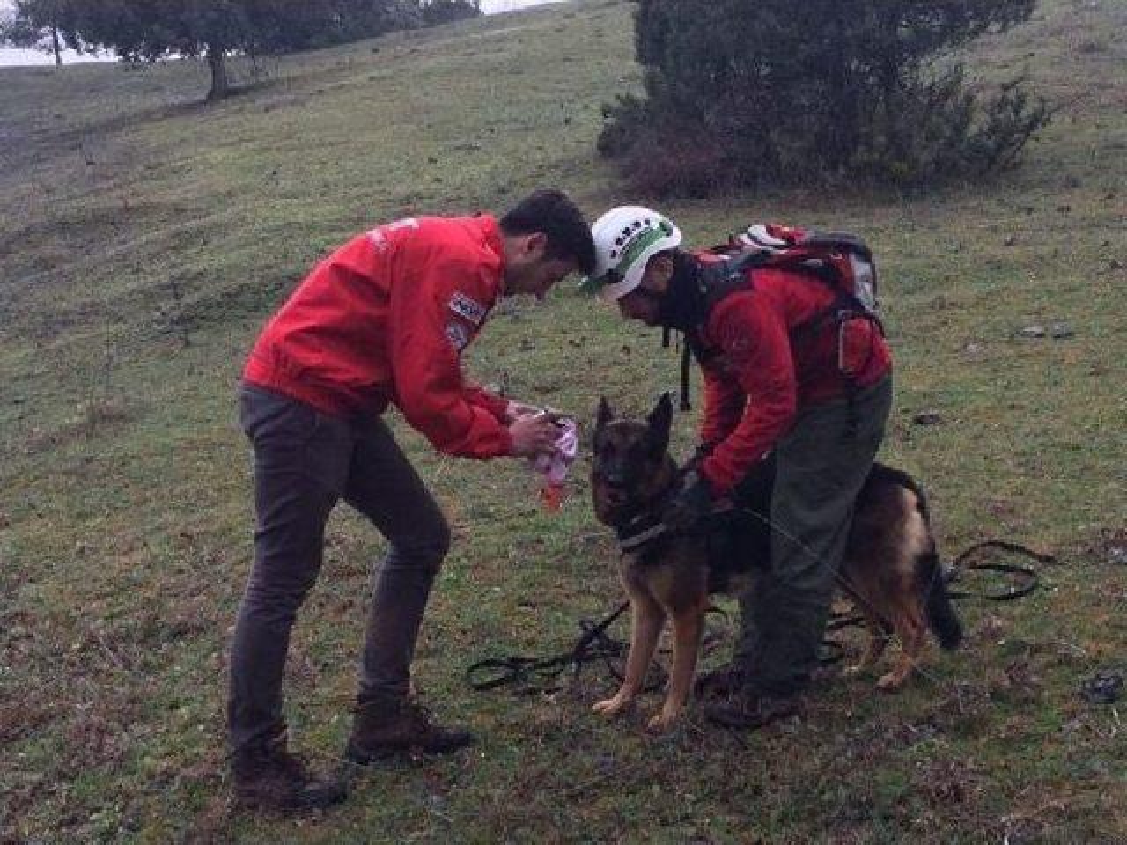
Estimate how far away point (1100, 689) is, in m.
5.02
